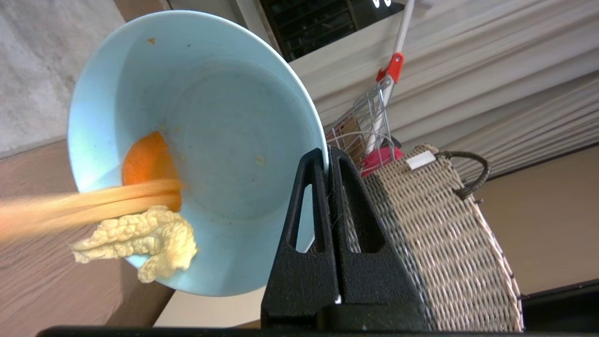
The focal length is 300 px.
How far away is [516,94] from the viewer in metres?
1.412

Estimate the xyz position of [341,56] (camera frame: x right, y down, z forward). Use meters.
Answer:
(0.215, -0.582, 1.552)

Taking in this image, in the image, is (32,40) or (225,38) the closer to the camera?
(225,38)

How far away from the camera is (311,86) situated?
157.0 centimetres

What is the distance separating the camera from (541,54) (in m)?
1.315

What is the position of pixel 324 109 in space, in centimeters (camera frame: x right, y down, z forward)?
(12.9, -31.9, 159.8)

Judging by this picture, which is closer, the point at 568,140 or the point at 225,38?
the point at 225,38

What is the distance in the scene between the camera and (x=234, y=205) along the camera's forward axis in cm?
19.0

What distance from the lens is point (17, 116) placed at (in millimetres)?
696

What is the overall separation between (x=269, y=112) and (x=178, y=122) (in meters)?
0.060

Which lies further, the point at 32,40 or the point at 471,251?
the point at 32,40

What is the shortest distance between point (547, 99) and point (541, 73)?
0.124m

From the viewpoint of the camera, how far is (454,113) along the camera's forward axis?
4.903ft

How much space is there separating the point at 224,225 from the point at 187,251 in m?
0.034

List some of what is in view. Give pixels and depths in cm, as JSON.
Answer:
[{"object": "pale-blue dish", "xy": [219, 141], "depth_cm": 18.2}]

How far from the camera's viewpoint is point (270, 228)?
0.177 meters

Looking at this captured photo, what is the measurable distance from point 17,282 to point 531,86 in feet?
6.283

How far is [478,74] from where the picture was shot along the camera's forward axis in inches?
55.04
